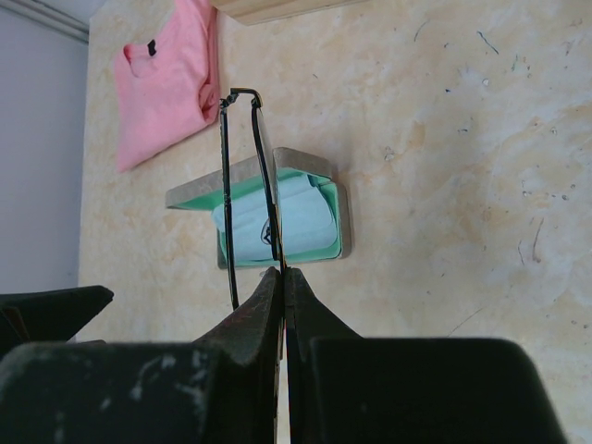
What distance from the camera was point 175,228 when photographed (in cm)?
48.6

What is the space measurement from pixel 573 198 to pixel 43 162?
0.840 meters

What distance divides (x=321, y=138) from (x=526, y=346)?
0.229 metres

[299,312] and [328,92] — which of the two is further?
[328,92]

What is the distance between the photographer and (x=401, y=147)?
28.6 centimetres

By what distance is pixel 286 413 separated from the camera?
83 mm

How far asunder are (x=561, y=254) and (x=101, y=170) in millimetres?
691

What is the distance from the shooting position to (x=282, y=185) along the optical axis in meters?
0.321

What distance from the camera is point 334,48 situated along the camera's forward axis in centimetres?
33.6

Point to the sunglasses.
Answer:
(266, 185)

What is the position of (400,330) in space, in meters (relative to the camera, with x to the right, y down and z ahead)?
(0.080, 0.081, 0.277)

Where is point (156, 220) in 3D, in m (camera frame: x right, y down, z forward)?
(-0.200, -0.006, 0.519)

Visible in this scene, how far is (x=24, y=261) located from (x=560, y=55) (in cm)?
83.3

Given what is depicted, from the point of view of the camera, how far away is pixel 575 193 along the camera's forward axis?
21.3cm

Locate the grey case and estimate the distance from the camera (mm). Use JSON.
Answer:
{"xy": [304, 162], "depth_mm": 274}

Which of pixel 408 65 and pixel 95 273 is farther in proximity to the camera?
pixel 95 273

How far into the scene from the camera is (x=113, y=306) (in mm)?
593

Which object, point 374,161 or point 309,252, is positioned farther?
point 309,252

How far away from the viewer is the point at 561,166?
21.9cm
